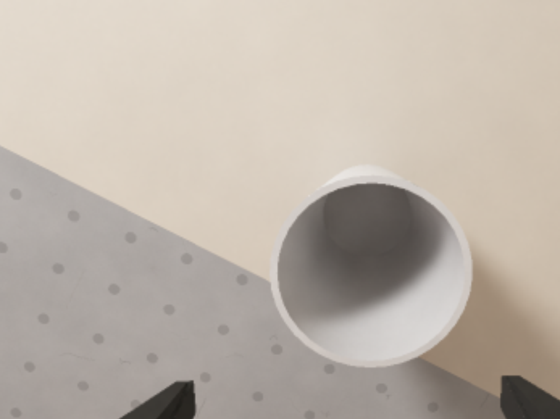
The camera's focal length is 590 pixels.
Please estimate how far the cup at 370,269 lies ahead of the gripper tips along its pointing axis. Answer in millimetres.
Answer:
179
Left or right: which way must the jaws travel to line up with the cup at 370,269?
Answer:
right
